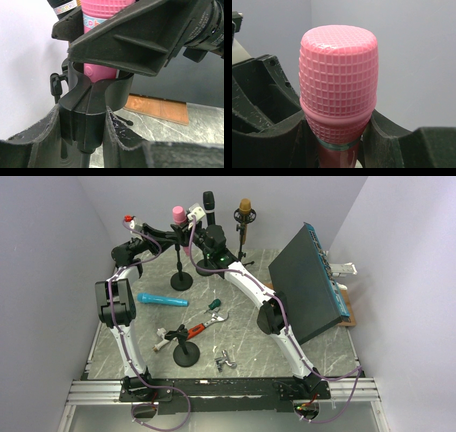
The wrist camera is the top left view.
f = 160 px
Is the black clip @ <98, 92> leftwards compared to the claw? Reply YES or NO. NO
